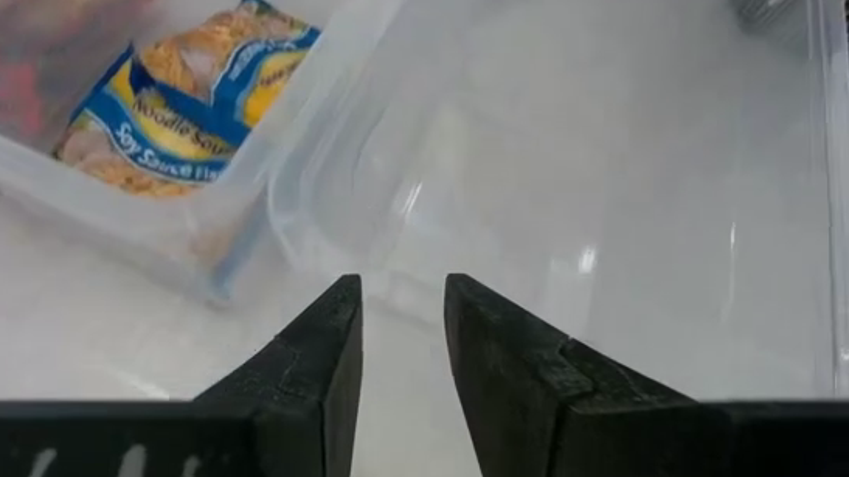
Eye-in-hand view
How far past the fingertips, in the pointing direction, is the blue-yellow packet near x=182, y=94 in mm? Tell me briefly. 198mm along the approach axis.
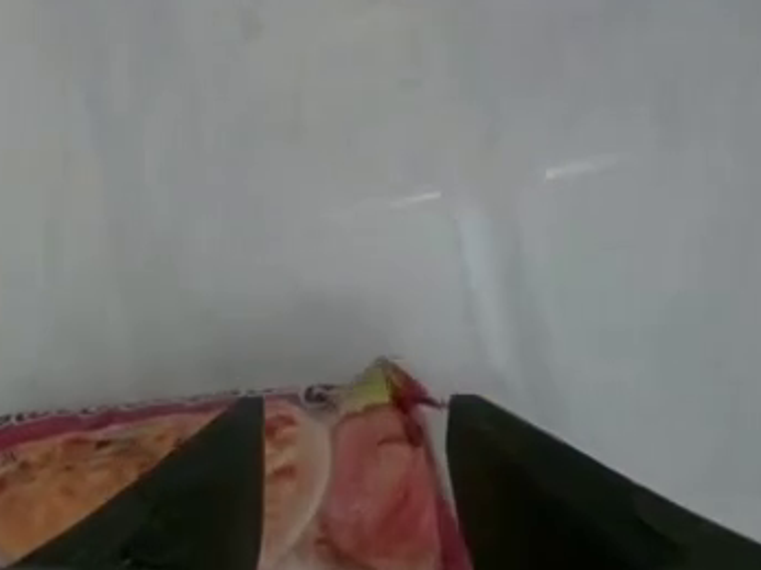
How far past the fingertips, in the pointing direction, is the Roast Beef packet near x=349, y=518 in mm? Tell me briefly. 28mm along the approach axis.
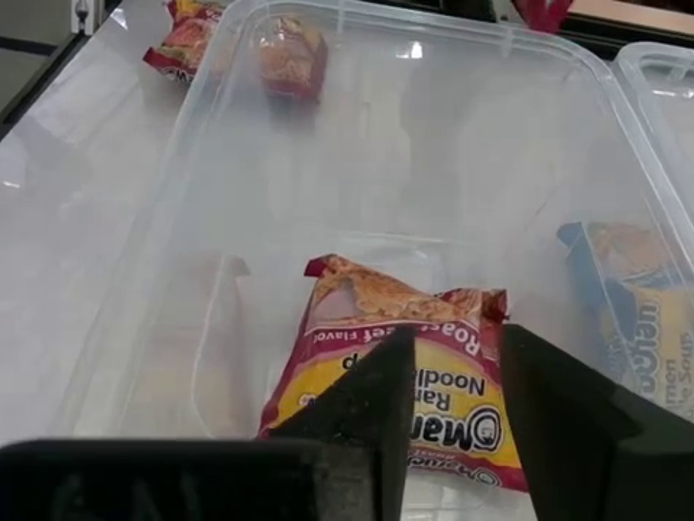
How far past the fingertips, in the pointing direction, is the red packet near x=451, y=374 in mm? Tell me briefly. 96mm along the approach axis.
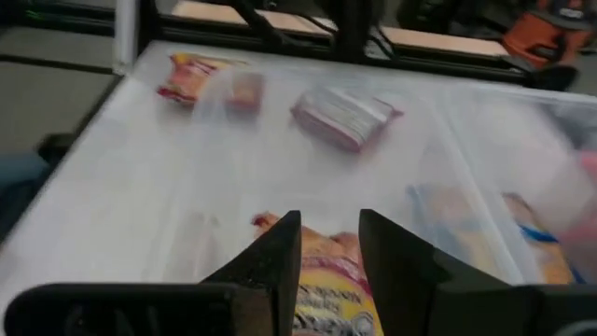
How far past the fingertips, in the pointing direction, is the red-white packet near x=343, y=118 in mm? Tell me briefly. 299mm along the approach axis.
